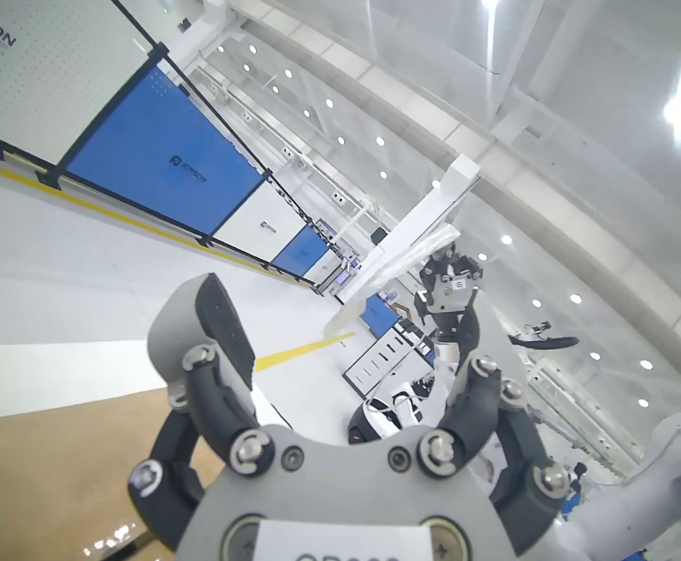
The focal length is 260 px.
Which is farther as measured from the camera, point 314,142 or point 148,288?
point 314,142

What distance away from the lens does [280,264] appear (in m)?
4.499

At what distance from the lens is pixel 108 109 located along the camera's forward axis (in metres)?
1.481

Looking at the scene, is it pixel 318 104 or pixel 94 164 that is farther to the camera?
pixel 318 104

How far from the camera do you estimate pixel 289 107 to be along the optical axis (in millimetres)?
7254

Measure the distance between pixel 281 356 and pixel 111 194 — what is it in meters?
1.910

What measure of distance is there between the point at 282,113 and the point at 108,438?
8864 mm

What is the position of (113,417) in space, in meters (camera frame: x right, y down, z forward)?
(-0.205, 0.120, 0.208)

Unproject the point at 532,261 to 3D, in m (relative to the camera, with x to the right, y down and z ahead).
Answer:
(5.048, -0.529, 6.801)

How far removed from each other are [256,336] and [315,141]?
708.3 centimetres

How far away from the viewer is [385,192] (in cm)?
780.8

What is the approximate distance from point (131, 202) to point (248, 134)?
19.196ft

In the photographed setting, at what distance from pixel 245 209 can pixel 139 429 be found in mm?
3110

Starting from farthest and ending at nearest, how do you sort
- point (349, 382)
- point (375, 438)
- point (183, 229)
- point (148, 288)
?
point (349, 382) > point (183, 229) > point (375, 438) > point (148, 288)

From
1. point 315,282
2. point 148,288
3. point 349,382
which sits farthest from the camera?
point 315,282

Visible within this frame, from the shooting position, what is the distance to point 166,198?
2.202m

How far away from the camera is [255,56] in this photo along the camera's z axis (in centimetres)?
672.2

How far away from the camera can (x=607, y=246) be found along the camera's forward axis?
5.631 metres

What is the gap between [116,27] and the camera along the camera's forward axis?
4.030 ft

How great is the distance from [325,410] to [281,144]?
23.358 feet

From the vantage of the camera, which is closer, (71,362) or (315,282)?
(71,362)

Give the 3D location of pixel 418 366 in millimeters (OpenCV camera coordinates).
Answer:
(813, 982, 2877)

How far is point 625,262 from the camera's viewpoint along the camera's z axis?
545.7 centimetres
